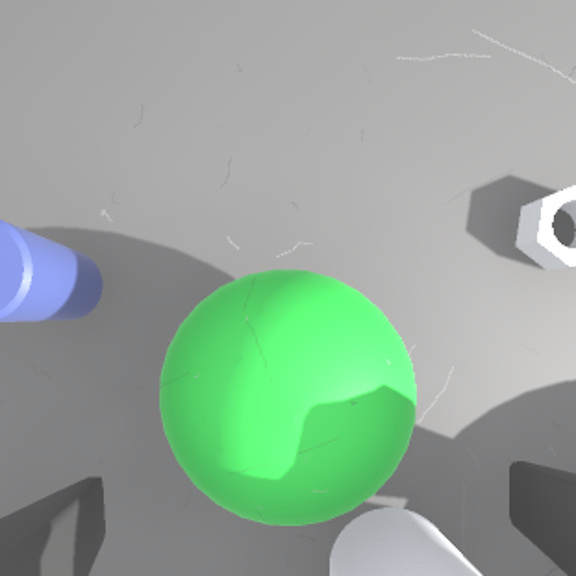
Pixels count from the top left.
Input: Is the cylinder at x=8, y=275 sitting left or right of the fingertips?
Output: Left
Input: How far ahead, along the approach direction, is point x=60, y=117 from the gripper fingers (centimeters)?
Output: ~1.3 cm
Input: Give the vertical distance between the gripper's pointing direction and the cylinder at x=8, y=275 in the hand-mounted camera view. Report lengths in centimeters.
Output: Up by 5.9 cm
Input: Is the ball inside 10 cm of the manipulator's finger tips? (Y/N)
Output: Y
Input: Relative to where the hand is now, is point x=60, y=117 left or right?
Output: Left
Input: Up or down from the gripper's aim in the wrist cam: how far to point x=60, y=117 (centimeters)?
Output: Up by 10.5 cm
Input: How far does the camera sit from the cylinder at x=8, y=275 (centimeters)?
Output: ~9.1 cm
